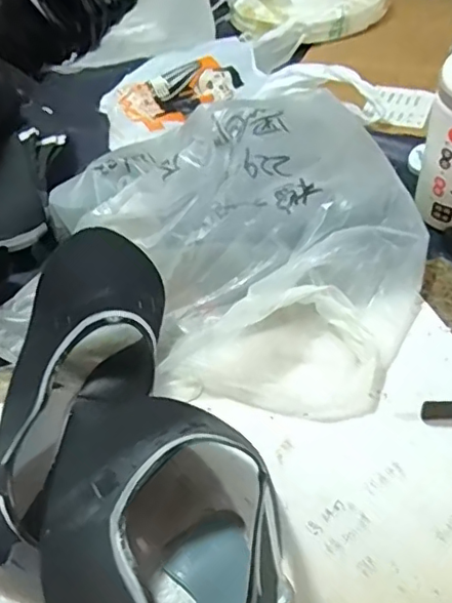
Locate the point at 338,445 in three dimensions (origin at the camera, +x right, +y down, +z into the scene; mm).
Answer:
(82, 105, 421)

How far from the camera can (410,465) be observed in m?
0.407

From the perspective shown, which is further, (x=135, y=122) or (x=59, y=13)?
(x=59, y=13)

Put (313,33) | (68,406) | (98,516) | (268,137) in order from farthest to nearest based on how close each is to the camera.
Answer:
(313,33) → (268,137) → (68,406) → (98,516)

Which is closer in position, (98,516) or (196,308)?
(98,516)

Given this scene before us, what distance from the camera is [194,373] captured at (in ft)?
1.525

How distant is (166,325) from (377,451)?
7.97 inches

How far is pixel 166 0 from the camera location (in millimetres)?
991

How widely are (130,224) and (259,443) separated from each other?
22.3cm

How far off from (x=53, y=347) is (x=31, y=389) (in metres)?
0.036

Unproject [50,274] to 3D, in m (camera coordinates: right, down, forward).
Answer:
(-0.140, -0.021, 0.462)

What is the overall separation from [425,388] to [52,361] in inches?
11.29

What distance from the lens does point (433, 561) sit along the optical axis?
0.360 metres

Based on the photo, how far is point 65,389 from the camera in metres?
0.463

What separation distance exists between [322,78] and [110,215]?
0.351 meters

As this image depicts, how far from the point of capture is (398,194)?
0.543 m

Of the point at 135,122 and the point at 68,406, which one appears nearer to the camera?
the point at 68,406

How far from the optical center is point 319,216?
0.517 meters

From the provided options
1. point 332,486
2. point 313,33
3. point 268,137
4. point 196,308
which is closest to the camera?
point 332,486

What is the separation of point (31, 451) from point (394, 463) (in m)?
0.264

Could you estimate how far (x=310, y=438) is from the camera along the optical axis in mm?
426

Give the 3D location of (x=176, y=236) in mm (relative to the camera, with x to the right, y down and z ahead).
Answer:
(-42, -54, 502)

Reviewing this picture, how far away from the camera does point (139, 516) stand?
0.385 m
